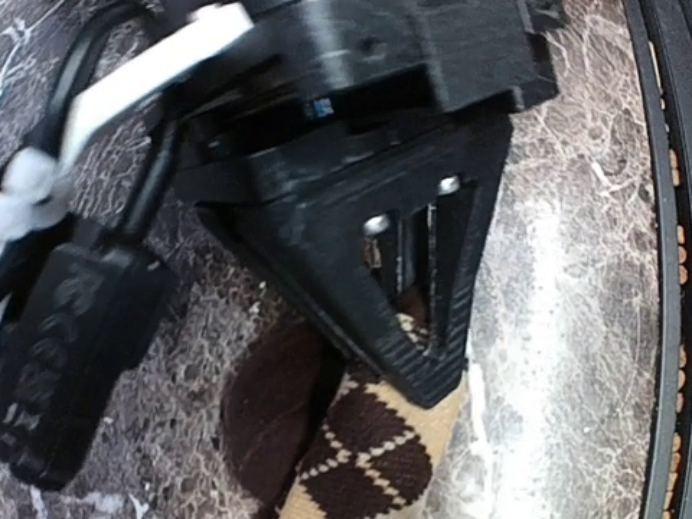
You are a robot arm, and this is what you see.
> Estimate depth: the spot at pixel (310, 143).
Roughly 3 inches.
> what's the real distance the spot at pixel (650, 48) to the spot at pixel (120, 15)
Somewhere around 10 inches.
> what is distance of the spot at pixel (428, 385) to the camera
That's 5 inches.
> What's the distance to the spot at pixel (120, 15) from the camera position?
I'd estimate 3 inches.
